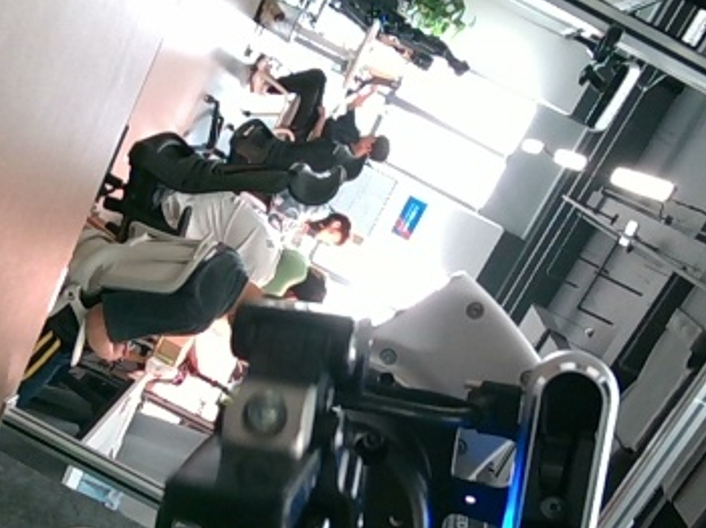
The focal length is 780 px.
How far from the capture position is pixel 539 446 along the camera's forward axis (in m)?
0.241

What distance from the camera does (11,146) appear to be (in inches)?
41.13

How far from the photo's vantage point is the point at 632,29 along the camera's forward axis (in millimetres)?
1330

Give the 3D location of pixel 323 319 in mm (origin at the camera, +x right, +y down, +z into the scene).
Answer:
(-8, 14, 197)

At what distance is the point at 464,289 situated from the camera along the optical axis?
31.3 cm

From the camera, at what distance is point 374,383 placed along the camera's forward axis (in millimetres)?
268

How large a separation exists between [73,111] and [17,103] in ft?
0.650

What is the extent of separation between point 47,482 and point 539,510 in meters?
1.554

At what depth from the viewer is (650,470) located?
1.441m

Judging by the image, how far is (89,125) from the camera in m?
1.295

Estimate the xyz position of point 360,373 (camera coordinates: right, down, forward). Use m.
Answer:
(0.002, 0.032, 0.225)

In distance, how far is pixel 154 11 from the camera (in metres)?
1.346

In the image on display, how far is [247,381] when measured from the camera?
0.589 feet

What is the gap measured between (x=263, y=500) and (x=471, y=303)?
0.533 ft

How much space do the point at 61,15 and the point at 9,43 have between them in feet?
0.405

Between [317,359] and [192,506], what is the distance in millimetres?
45

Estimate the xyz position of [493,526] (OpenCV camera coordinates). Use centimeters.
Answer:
(5.1, 9.6, 28.3)
